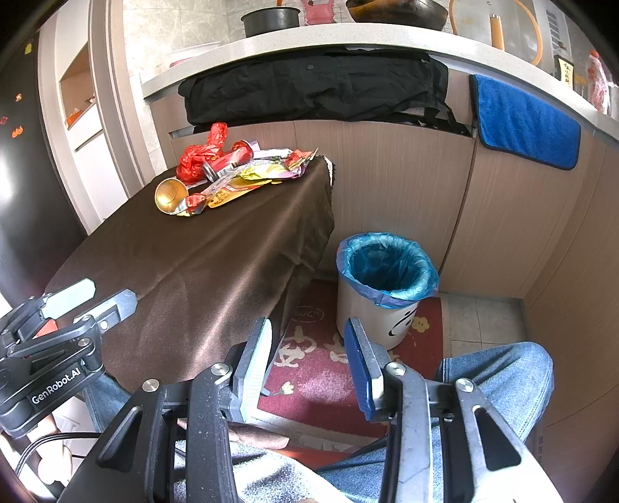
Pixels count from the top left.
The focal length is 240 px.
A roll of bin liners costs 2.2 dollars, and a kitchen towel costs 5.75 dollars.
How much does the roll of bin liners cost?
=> 2.2 dollars
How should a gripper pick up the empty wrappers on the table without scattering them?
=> Close the jaws gently around a few wrappers at a time and lift them slowly.
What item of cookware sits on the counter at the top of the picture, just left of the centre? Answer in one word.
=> Pot
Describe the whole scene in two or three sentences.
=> This is a kitchen seen from above, with robotic grippers in the foreground and a person's jeans-clad legs behind them. A pile of colourful wrappers and other rubbish lies on a table covered with a dark brown cloth, next to a bin with a blue liner. Behind them are wood-toned cabinets and a pale counter holding cookware, with a blue towel and a black garment or bag hanging over its edge.
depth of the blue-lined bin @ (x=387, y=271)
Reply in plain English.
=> The picture puts the blue-lined bin @ (x=387, y=271) at a depth of 0.668 meters.
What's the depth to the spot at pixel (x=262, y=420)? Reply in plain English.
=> The spot at pixel (x=262, y=420) lies at roughly 0.551 meters from the camera.
